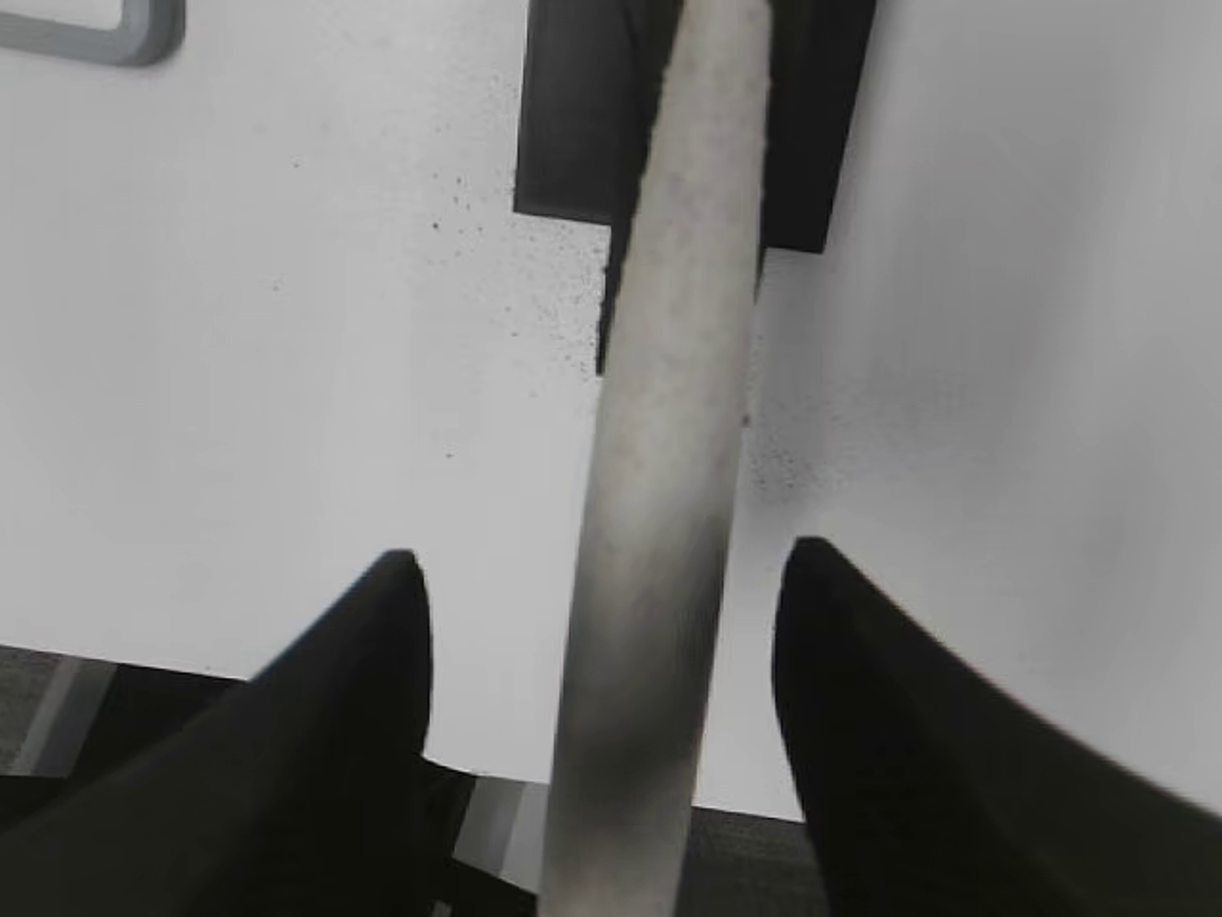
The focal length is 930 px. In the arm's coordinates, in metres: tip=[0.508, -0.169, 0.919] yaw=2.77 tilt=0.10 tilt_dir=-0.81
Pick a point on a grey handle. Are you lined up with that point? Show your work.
Grey handle: at (146, 33)
Where the gripper would land: (605, 620)
Error right in the image ≈ -0.120 m
Error up in the image ≈ 0.070 m
Image right, in the arm's axes = (cos(yaw), sin(yaw)) = (cos(2.77), sin(2.77)) = (-0.932, 0.363)
Image up, in the arm's axes = (-sin(yaw), cos(yaw)) = (-0.363, -0.932)
Move = error right * image right + error up * image up = -0.120 * (-0.932, 0.363) + 0.070 * (-0.363, -0.932) = (0.086, -0.109) m
New position = tip + move = (0.508, -0.169) + (0.086, -0.109) = (0.594, -0.278) m
Length of the move = sqrt(0.086^2 + (-0.109)^2) = 0.139 m
Lined up (within 0.02 m)? 0.139 >= 0.02, so no
